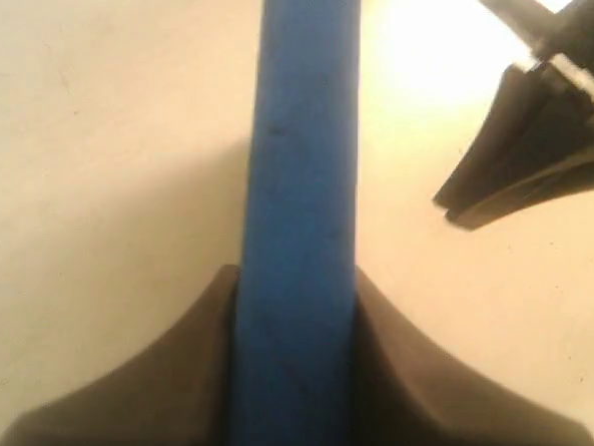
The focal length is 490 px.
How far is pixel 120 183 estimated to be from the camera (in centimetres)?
21.4

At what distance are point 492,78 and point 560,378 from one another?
0.204m

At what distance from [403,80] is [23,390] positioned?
0.255 meters

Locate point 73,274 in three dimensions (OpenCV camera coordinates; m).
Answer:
(-0.089, 0.020, 0.199)

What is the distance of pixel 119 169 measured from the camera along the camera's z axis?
0.215 metres

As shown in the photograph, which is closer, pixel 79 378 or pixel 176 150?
pixel 79 378

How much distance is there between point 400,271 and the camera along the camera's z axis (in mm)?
277

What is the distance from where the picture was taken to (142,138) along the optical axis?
0.729ft

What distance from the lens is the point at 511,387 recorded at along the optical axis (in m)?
0.296

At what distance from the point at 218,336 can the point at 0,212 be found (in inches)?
5.83

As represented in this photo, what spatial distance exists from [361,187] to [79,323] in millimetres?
155

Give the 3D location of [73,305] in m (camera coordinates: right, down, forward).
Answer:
(-0.087, 0.032, 0.197)

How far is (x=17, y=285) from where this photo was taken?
0.189 meters

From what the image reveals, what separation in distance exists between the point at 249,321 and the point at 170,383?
0.081ft

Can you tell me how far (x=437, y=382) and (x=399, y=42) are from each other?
0.281 metres

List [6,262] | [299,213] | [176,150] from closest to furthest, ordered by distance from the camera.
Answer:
1. [299,213]
2. [6,262]
3. [176,150]

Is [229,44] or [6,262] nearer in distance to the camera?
[6,262]

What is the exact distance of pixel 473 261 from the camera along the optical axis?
0.306 meters

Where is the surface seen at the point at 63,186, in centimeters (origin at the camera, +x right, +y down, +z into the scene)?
(-9.6, -1.5, 20.3)

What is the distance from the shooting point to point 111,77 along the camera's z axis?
221mm

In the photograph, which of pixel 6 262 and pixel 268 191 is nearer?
pixel 268 191

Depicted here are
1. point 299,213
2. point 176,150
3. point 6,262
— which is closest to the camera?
point 299,213

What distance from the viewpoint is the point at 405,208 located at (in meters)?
0.288
